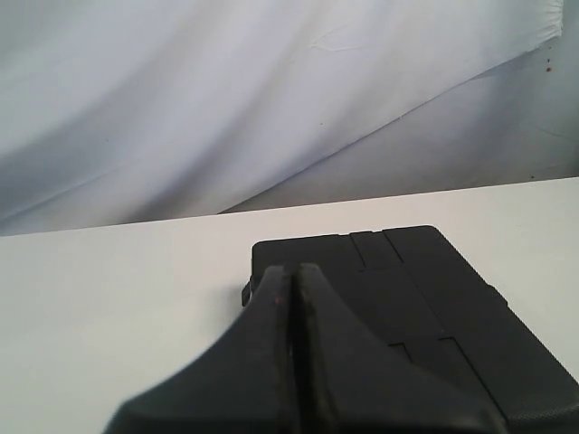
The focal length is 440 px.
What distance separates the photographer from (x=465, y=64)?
909 mm

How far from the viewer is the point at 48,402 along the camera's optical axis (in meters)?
0.38

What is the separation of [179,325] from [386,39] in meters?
0.67

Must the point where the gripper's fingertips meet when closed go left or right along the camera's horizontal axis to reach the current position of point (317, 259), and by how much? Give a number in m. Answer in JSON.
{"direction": "right", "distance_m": 0.028}

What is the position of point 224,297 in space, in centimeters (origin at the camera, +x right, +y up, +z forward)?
(-6.9, -11.1, 49.1)

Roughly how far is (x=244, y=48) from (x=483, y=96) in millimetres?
510

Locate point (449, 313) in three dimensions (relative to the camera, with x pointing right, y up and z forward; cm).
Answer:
(12.8, -9.2, 35.5)

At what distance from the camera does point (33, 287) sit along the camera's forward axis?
1.774 feet

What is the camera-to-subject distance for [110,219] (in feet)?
3.00

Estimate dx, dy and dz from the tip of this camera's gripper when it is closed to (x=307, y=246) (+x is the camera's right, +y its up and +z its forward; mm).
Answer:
(19, -20, 348)

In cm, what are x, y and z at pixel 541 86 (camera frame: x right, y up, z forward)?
(53.7, 23.4, 95.3)

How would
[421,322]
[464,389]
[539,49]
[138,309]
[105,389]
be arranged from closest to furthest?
1. [464,389]
2. [421,322]
3. [105,389]
4. [138,309]
5. [539,49]

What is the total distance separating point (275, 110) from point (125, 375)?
0.59 meters

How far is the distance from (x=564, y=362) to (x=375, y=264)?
17.2cm

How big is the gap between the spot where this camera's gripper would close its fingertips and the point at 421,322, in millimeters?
257

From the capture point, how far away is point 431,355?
31.4 centimetres

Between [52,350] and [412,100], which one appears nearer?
[52,350]

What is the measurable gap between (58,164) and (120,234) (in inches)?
11.78

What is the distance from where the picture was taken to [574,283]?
471 mm

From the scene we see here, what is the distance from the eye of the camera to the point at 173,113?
2.761 feet

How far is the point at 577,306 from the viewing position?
43.6cm

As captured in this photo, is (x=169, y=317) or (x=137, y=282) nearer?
(x=169, y=317)

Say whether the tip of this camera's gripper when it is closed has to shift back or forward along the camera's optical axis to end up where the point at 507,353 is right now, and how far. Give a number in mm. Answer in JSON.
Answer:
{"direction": "forward", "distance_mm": 190}

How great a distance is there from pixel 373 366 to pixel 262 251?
1.305ft

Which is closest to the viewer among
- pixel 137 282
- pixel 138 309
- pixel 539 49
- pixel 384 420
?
pixel 384 420

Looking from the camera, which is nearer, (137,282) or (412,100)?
(137,282)

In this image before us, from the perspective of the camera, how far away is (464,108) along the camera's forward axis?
0.95 metres
